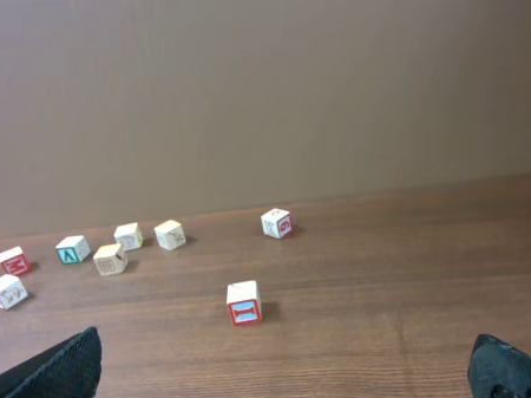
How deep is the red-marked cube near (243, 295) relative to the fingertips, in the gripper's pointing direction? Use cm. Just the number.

24.0

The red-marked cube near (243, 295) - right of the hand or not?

No.

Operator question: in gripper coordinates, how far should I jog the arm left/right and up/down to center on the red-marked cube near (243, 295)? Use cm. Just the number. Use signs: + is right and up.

(-4.3, -16.4)

